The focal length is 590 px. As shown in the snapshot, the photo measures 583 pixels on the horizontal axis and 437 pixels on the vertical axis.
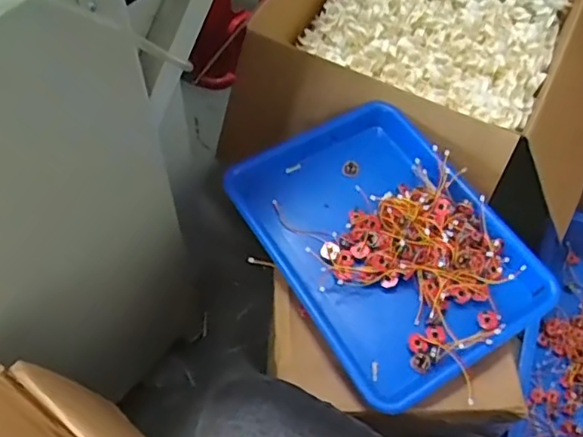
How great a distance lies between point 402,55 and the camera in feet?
3.54

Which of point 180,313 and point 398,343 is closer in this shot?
point 398,343

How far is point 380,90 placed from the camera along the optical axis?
30.34 inches

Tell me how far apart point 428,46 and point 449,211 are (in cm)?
56.0

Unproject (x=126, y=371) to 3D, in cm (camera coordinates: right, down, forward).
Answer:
(-24.0, 22.2, 86.4)

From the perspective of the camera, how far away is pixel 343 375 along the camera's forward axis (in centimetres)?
60.1

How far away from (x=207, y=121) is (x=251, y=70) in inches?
17.68

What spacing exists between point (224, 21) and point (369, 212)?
26.39 inches

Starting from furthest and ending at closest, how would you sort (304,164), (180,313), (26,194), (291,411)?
1. (180,313)
2. (304,164)
3. (26,194)
4. (291,411)

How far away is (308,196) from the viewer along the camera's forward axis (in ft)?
2.34

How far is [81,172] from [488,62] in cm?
75.4

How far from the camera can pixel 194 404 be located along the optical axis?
0.90 metres

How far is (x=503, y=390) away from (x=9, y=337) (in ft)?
1.75

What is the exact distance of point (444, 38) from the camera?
1.13 meters

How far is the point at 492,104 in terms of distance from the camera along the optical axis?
978 millimetres

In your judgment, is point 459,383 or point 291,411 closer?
point 291,411

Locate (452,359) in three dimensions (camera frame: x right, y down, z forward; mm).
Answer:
(162, 142, 599)

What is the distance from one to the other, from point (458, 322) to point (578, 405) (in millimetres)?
406

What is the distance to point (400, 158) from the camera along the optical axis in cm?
74.9

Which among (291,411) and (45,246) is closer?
(291,411)

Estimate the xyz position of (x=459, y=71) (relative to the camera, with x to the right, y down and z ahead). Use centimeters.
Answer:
(30.2, -26.5, 106.5)

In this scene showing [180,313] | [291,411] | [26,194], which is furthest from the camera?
[180,313]

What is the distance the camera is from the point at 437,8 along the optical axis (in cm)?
114.1
